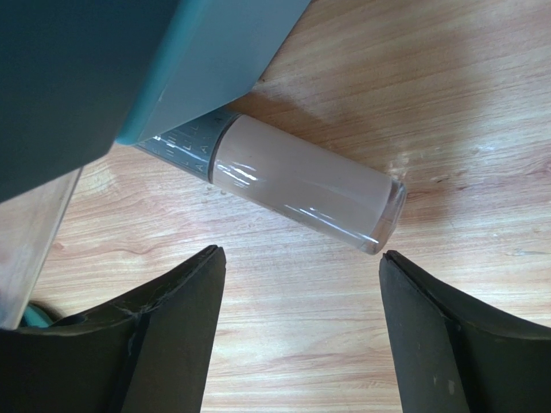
Tell me which of the spot at pixel (407, 118) and the spot at pixel (143, 337) is more distant from the lens. spot at pixel (407, 118)
How far does the camera sit from the spot at pixel (518, 279), in inches? 6.0
Kindly provide the distance between the spot at pixel (510, 51) and the spot at pixel (454, 259). Report lengths in inches. 3.4
I want to know how far the spot at pixel (411, 72) is from the camera. Report lengths in inches. 5.1
what's the real distance the spot at pixel (407, 118) to the spot at pixel (425, 85)
Report lengths in inches. 0.5
Depth to the spot at pixel (510, 51), please. Report lengths in inches. 4.6
How far back from the lens is the spot at pixel (454, 259), in inches? 6.2
Distance, the spot at pixel (518, 279) to the spot at pixel (411, 72), in inches? 4.0
